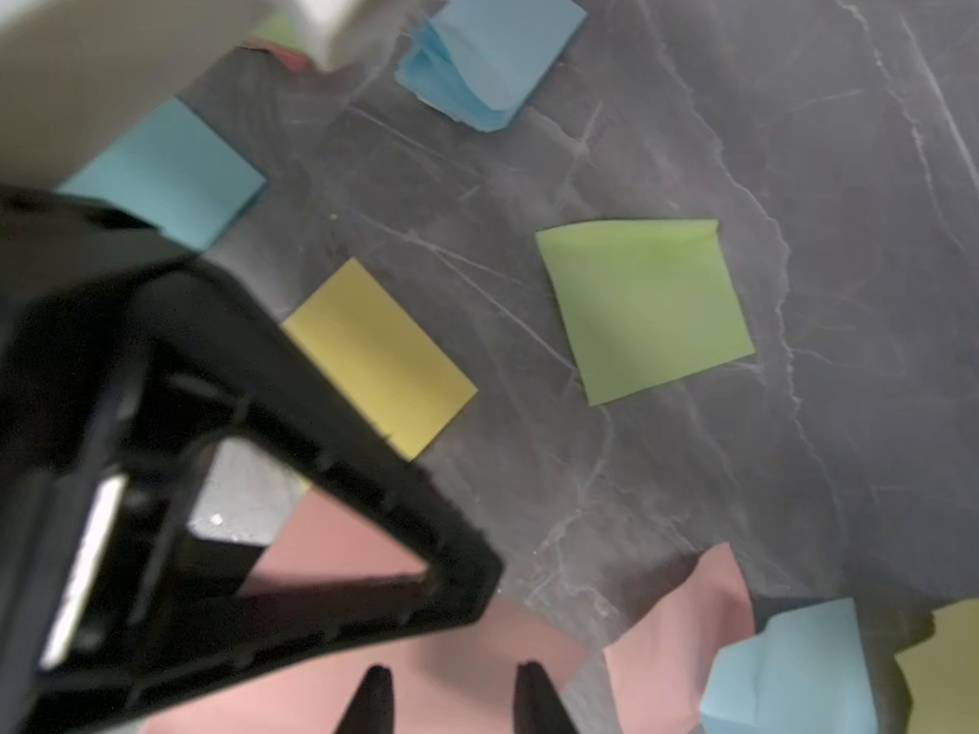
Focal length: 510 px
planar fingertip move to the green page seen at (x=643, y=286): 8.4cm right, then 3.1cm up.
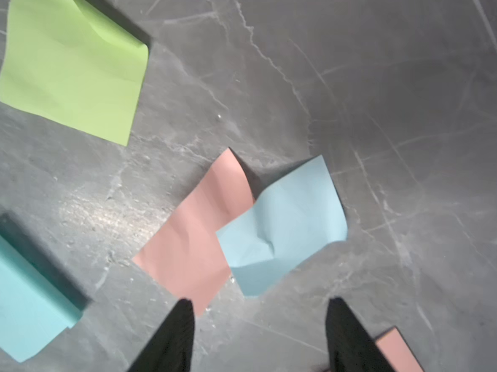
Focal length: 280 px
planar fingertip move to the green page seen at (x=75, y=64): 10.0cm left, then 5.9cm up.
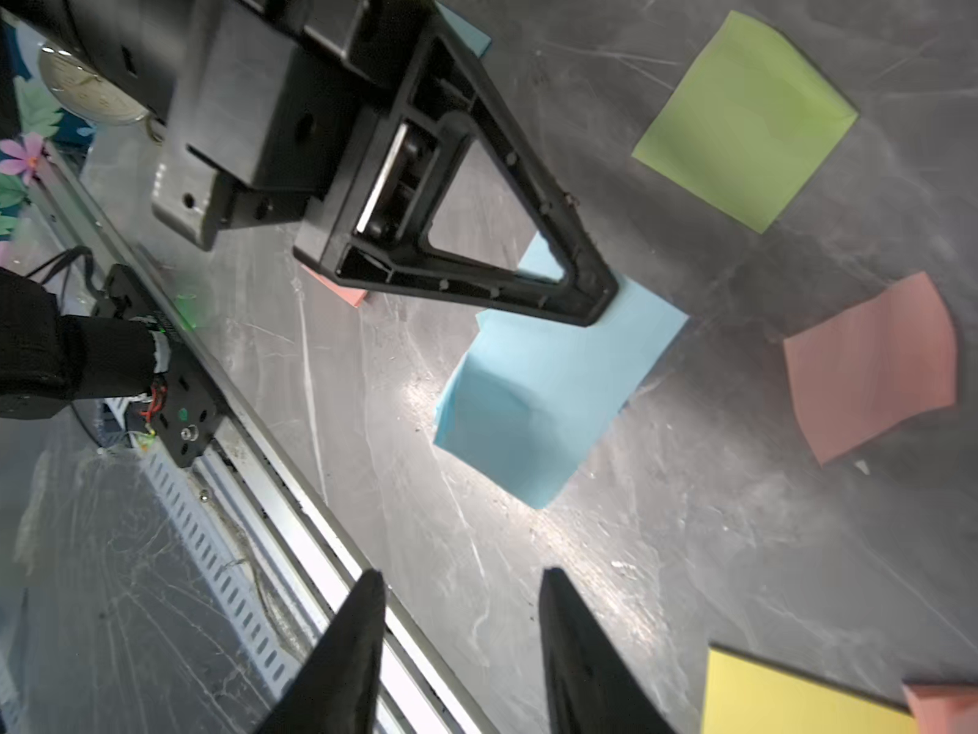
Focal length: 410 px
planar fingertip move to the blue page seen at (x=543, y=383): 2.9cm right, then 2.2cm up.
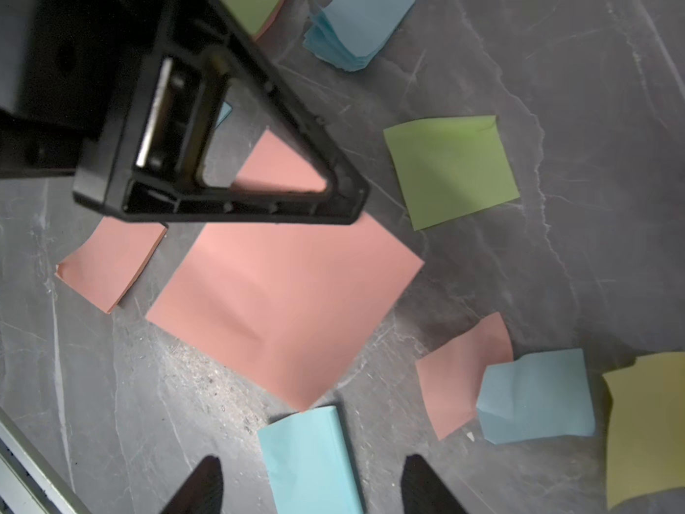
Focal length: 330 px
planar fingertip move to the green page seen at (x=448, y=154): 10.2cm right, then 6.2cm up.
